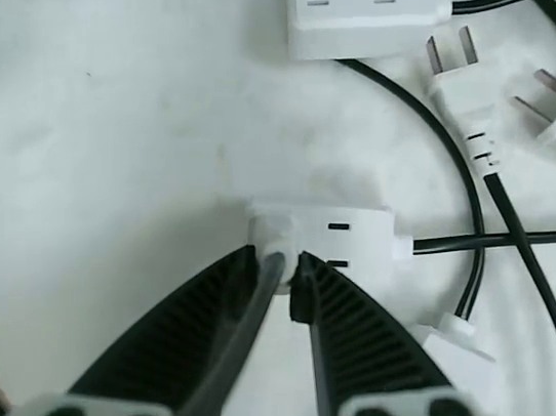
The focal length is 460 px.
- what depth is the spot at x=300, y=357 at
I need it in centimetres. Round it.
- Roughly 17 cm from the viewpoint.
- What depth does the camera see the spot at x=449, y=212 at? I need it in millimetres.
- It's 168 mm away.
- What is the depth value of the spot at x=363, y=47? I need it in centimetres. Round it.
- About 17 cm from the camera.
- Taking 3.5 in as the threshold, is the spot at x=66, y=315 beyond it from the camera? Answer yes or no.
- Yes
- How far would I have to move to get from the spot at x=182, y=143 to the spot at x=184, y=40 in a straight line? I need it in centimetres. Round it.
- Close to 4 cm.
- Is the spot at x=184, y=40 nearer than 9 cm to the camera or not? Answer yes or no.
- No
